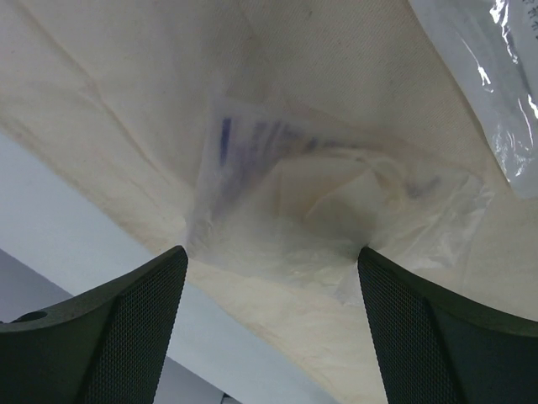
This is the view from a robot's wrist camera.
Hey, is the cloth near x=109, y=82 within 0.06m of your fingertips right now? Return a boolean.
false
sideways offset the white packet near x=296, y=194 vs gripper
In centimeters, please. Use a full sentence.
The horizontal offset in the image from the tool tip to the white packet near x=296, y=194 is 1.0cm to the right.
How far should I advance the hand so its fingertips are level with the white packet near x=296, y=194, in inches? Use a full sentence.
Along where the gripper points, the separation between its tips and the white packet near x=296, y=194 is 0.5in.
